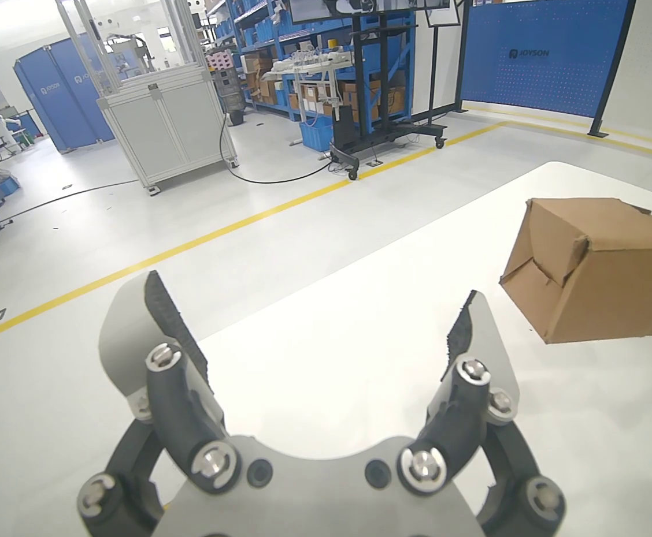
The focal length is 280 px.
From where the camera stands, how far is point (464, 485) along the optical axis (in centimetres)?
24.4

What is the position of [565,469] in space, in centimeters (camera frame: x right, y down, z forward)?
(23.2, 19.3, 24.1)

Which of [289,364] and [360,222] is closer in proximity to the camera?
[289,364]

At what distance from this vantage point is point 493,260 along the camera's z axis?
1.540ft

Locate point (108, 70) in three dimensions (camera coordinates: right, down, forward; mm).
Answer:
(-1731, -1591, 2091)

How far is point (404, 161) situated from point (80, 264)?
261.0 centimetres

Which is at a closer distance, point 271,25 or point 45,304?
point 45,304

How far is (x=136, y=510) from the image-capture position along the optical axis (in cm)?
5.7

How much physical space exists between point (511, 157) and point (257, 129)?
3452mm

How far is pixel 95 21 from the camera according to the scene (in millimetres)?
1933

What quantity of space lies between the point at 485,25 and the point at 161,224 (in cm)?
367.7

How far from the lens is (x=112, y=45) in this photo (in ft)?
6.858

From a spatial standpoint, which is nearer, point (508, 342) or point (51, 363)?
point (508, 342)

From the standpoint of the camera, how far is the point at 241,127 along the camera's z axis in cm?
441.4

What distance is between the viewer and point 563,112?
2539 mm

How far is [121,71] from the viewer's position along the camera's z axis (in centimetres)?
230.5

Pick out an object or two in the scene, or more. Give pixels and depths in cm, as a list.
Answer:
- blue panels (542, 56): 245.5 cm
- carton (600, 275): 16.7 cm

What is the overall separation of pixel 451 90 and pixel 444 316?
12.597 feet
